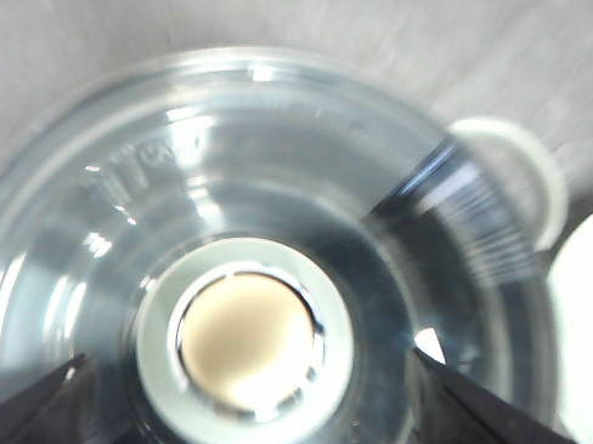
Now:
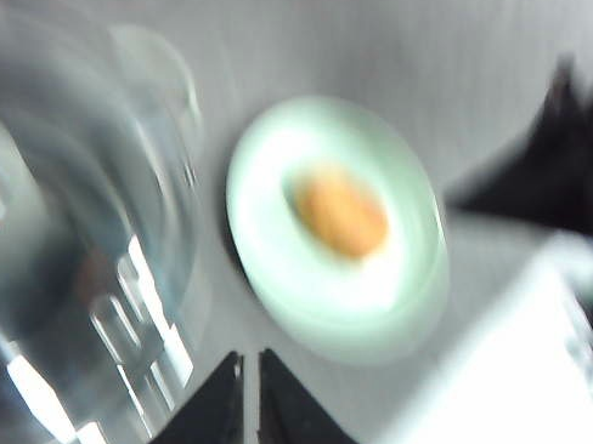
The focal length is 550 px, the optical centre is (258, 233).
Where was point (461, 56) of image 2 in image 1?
out of view
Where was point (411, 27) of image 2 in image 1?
out of view
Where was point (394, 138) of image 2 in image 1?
out of view
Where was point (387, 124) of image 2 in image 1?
out of view
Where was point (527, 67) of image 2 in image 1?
out of view
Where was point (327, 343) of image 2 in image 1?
out of view
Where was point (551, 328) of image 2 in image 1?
out of view
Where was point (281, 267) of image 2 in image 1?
out of view
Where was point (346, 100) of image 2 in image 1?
out of view
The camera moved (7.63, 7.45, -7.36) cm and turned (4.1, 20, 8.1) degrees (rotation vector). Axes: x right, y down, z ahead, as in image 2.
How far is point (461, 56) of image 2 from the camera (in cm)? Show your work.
Same point in image 1: out of view, so can't triangulate
Estimated depth ≈ 62.7 cm
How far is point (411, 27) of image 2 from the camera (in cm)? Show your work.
Same point in image 1: out of view, so can't triangulate
Estimated depth ≈ 61.4 cm
